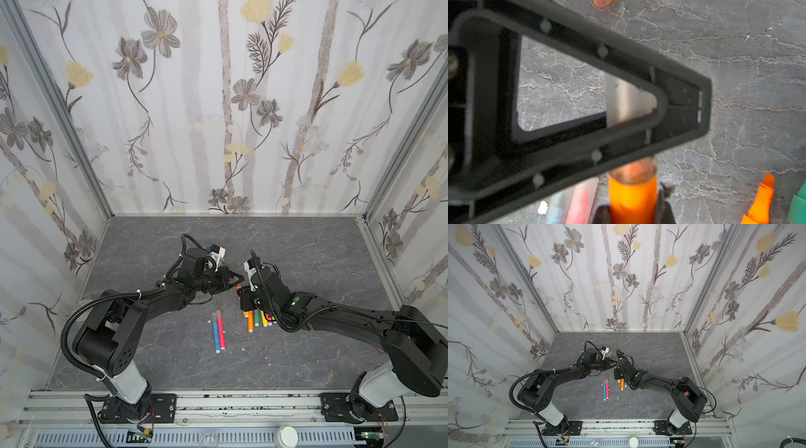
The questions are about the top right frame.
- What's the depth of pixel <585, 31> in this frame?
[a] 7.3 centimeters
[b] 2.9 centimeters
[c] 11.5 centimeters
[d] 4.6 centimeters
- a
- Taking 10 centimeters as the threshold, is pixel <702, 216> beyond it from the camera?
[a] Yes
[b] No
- a
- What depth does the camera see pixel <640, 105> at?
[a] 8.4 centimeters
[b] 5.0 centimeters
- a
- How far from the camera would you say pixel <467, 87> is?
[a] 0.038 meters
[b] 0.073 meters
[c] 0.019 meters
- b
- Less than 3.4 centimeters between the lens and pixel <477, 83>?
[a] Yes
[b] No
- b
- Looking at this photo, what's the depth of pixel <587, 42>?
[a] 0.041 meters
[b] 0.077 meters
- b
